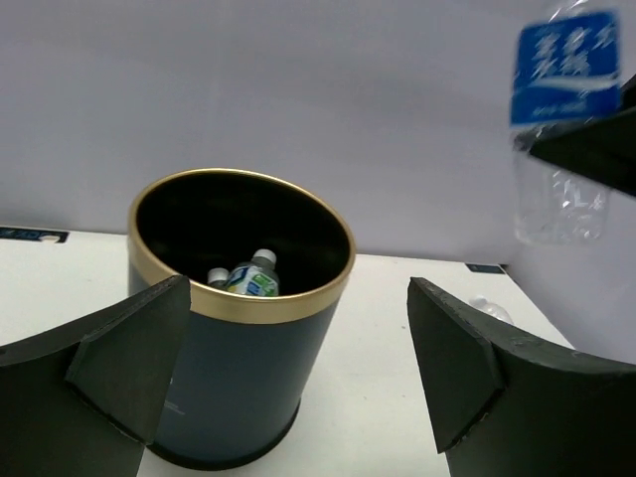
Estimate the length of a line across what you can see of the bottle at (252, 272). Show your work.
Actual size: about 5.1 cm
Edges: (232, 272), (274, 272)
Size in the image = 274 - 232 = 42 px
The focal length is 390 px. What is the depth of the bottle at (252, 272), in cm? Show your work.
Depth = focal length * actual size / size in the image = 390 * 5.1 / 42 = 47.4 cm
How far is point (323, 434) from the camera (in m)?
0.510
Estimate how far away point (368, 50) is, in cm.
62.6
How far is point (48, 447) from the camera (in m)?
0.074
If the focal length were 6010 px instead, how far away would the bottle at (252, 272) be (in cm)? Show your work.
Depth = focal length * actual size / size in the image = 6010 * 5.1 / 42 = 729.8 cm
